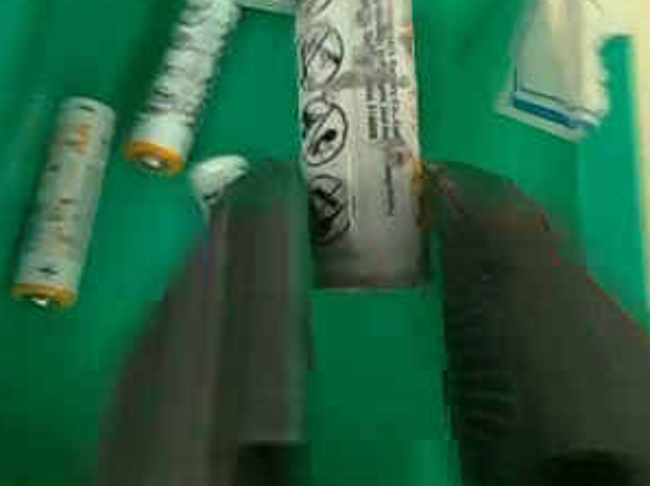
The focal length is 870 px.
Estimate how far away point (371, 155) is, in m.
0.10
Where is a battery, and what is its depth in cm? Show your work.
Position in the image: (354, 94)
Opposite edges: (300, 85), (415, 79)
Size in pixels = √((415 − 300)² + (85 − 79)²) = 115 px
Physical size ≈ 1.5 cm
Distance = focal length × physical size / size in pixels = 870 × 1.5 / 115 = 11.3 cm
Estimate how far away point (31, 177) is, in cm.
19.5
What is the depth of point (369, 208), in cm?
9.8
